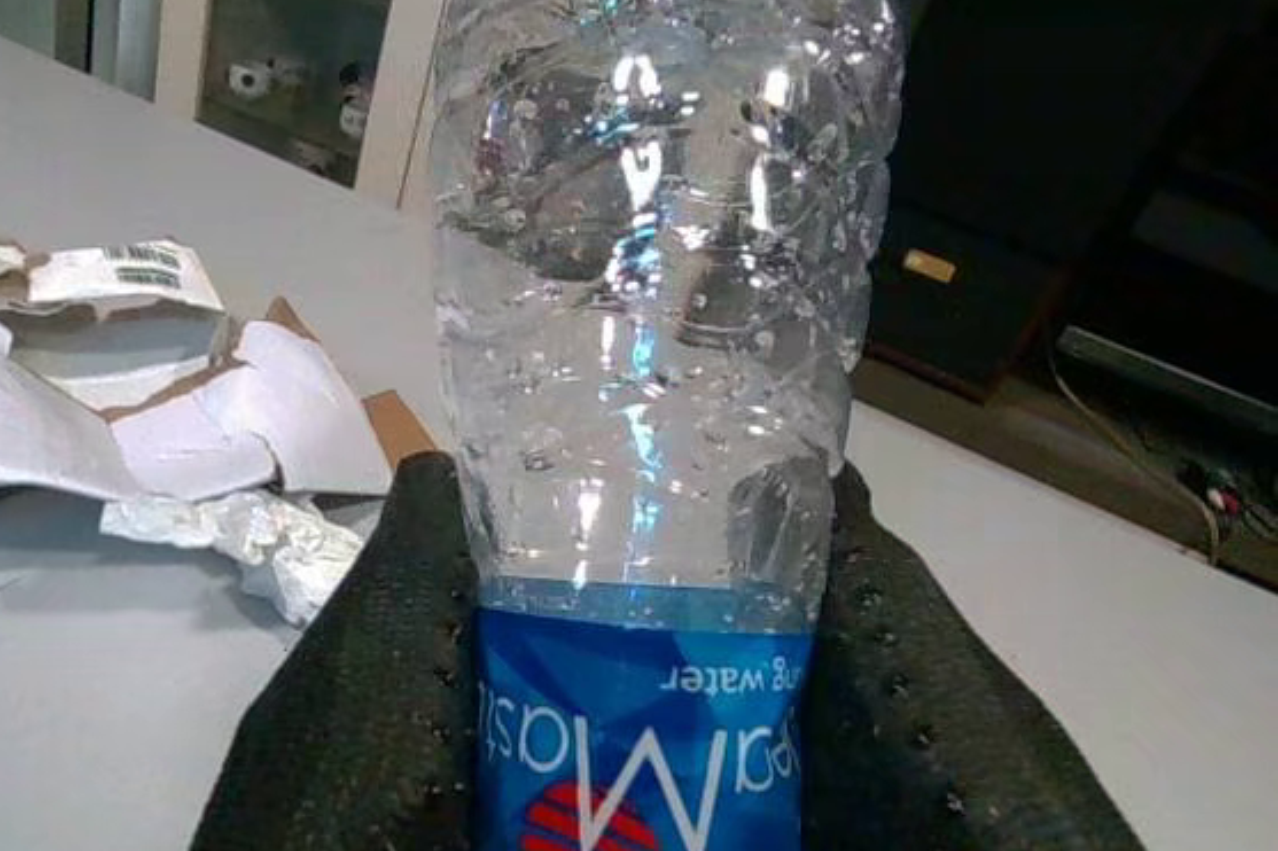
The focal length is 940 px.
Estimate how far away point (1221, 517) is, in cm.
95.3
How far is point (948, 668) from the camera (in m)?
0.063
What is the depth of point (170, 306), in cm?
38.3
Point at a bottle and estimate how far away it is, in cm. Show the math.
Location: (668, 63)
Edges: (455, 431), (845, 431)
Size in the image = 845 - 455 = 390 px
Physical size ≈ 3.2 cm
Distance = focal length × physical size / size in the image = 940 × 3.2 / 390 = 7.7 cm
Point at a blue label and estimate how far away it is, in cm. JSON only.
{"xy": [639, 751], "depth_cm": 6.3}
